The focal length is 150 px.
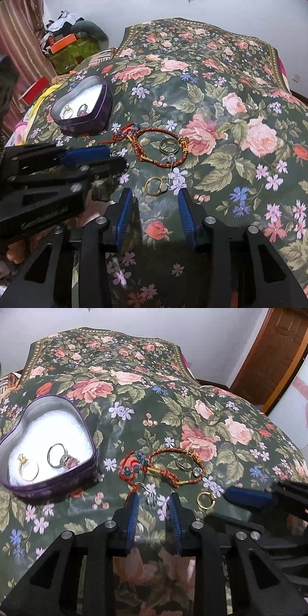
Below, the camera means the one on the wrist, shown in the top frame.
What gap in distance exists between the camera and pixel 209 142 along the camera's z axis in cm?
14.7

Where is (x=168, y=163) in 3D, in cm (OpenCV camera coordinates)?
(1.4, 1.0, 15.0)

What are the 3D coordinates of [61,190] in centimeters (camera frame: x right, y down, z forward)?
(-5.7, 2.2, 7.4)

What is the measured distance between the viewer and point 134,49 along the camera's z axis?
0.450m

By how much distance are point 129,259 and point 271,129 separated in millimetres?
180

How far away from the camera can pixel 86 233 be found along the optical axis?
0.061 metres

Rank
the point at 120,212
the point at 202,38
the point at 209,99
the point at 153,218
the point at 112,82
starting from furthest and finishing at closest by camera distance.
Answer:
the point at 202,38
the point at 112,82
the point at 209,99
the point at 153,218
the point at 120,212

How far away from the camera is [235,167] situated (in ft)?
0.374

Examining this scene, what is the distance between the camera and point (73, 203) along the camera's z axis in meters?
0.069

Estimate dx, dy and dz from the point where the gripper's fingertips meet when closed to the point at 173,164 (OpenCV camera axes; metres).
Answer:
(0.019, -0.028, 0.019)

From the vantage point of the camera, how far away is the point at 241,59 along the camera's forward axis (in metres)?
0.414

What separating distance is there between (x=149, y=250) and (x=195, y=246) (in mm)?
53

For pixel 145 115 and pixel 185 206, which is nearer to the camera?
pixel 185 206

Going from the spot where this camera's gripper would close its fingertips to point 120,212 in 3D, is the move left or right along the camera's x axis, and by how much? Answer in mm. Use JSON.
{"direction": "left", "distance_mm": 21}

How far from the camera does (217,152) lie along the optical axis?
13.5 cm

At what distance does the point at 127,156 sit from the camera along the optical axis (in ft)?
0.520

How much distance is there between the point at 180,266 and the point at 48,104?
0.364 m

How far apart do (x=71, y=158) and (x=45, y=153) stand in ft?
0.094

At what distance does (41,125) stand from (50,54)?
158.7cm

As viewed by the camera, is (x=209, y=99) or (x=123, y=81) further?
(x=123, y=81)

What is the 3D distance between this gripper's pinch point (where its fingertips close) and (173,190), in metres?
0.018

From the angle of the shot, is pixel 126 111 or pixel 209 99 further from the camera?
pixel 126 111

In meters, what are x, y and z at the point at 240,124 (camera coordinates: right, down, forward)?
(0.095, -0.033, 0.138)

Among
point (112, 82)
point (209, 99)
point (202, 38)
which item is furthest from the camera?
point (202, 38)

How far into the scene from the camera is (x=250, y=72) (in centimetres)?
39.2

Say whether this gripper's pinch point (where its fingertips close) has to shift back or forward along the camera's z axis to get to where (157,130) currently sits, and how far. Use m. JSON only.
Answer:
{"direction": "forward", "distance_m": 0.048}

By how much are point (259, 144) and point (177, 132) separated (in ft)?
0.309
